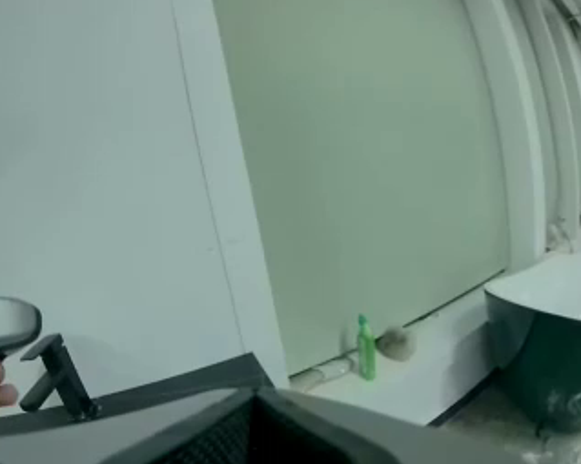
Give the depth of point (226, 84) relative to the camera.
That's 54.8 centimetres.
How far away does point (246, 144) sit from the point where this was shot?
Its depth is about 76.2 centimetres.
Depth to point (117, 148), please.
Estimated at 46.6 centimetres.
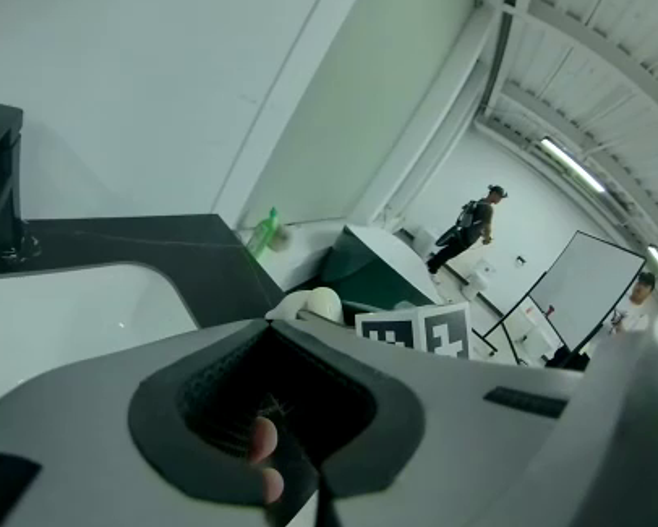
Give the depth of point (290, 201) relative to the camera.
That's 116.2 centimetres.
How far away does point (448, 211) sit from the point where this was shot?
Its depth is about 455.4 centimetres.
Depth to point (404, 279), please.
Estimated at 122.0 centimetres.
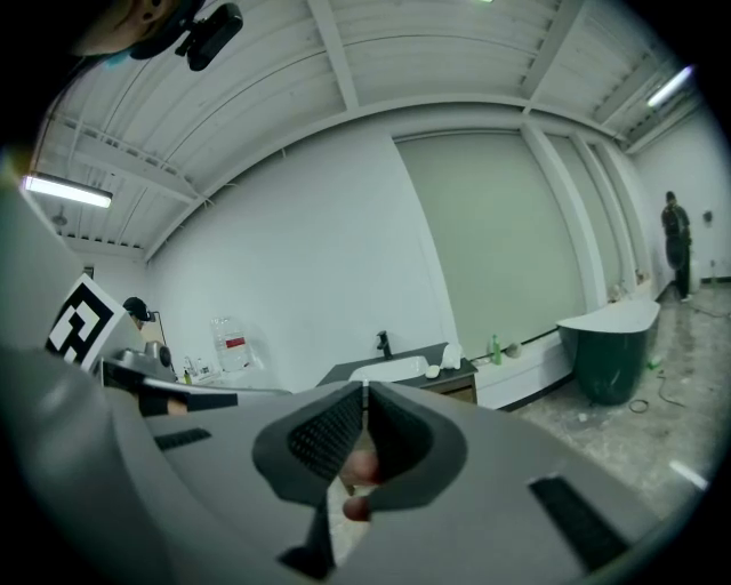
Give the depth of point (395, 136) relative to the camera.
That's 125.6 centimetres.
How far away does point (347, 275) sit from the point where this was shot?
Its depth is about 115.7 centimetres.
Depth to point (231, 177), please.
Estimated at 123.8 centimetres.
